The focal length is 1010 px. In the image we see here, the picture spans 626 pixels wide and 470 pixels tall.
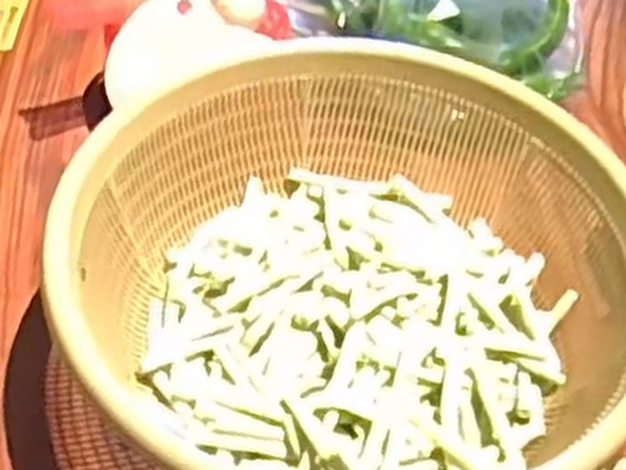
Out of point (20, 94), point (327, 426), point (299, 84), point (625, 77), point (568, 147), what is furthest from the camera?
point (625, 77)

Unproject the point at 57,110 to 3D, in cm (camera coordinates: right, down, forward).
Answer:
(-19.3, -9.4, 75.4)

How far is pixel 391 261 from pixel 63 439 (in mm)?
220

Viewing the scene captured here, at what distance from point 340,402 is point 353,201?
17.3 cm

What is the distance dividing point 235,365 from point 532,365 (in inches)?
6.76

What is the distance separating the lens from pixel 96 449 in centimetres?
56.7

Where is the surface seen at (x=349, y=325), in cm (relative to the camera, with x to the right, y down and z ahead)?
(2.0, 5.0, 56.4)

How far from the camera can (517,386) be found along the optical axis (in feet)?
1.910

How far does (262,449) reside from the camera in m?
0.534

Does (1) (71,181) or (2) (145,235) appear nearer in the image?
(1) (71,181)

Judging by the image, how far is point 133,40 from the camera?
67.4 cm

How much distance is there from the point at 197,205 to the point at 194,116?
62 millimetres

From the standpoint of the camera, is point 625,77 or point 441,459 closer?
point 441,459

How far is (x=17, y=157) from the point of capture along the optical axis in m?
0.717

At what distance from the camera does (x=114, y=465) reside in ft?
1.841

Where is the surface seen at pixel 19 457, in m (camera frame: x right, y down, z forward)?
(-0.167, 0.126, 0.563)

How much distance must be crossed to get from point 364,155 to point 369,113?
0.096 ft

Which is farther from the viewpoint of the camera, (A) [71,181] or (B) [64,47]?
(B) [64,47]

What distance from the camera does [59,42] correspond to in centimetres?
79.9

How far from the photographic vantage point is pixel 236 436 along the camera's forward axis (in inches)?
21.13

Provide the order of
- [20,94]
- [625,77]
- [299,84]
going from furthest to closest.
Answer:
[625,77]
[20,94]
[299,84]

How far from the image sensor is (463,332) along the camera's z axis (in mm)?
586

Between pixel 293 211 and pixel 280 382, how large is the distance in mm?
139
